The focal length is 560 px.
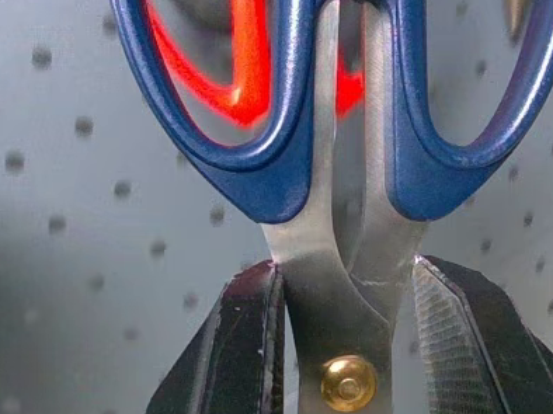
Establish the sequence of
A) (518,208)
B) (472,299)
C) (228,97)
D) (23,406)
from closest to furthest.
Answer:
(472,299) → (228,97) → (23,406) → (518,208)

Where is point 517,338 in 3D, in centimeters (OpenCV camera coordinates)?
(3.1, 1.7, 7.0)

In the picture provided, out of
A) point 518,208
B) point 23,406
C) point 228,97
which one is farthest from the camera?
point 518,208

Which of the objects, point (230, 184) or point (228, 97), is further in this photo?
point (228, 97)

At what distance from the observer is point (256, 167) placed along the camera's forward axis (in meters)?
0.081

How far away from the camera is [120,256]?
0.637 feet

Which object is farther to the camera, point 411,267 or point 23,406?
point 23,406

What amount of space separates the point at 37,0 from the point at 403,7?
0.132m

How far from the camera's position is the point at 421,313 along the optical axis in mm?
93

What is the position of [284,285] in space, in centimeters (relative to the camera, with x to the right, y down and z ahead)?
(0.1, 1.3, 9.2)

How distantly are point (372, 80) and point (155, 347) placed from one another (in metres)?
0.153

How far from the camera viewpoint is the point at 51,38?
0.174 m

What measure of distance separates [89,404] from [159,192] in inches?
3.30

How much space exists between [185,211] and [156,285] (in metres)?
0.029

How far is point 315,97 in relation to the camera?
8.4 cm

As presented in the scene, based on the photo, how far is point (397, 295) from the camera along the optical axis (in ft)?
0.305

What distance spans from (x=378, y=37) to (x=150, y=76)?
1.34 inches

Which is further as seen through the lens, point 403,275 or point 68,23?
point 68,23

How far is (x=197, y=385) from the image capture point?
0.222 ft

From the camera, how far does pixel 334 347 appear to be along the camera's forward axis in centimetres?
9.5

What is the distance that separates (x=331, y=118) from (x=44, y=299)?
0.144 meters

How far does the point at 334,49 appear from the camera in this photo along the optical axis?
8.4 centimetres

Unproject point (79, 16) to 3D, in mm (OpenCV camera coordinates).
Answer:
(-61, -59, 175)
